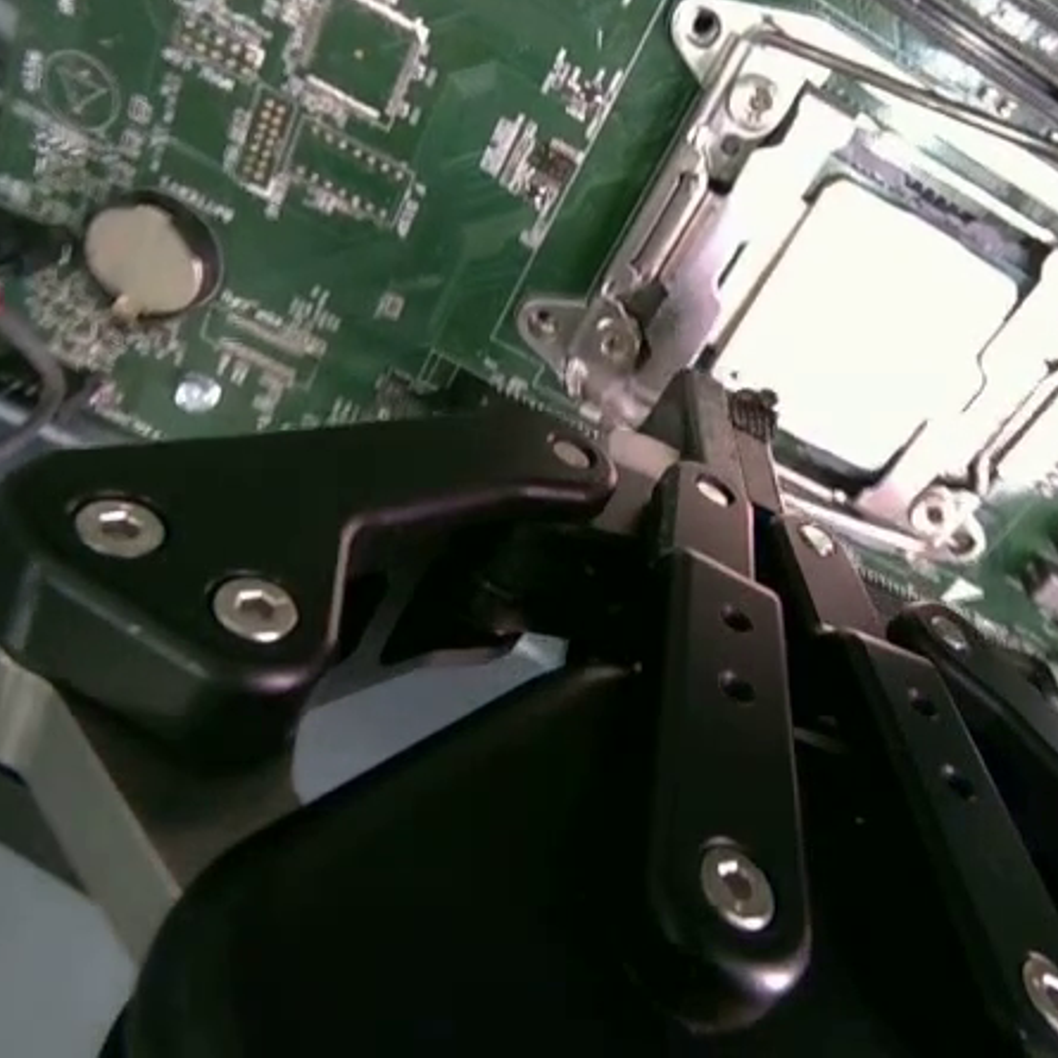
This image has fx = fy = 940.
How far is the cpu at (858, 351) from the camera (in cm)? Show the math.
Actual size ≈ 4.3 cm
Endpoints: (801, 441), (936, 229)
Apparent size = √((936 − 801)² + (441 − 229)²) = 251 px
Depth = focal length × actual size / apparent size = 940 × 4.3 / 251 = 16.1 cm
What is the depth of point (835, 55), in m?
0.142
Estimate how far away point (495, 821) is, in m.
0.069
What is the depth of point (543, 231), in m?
0.162
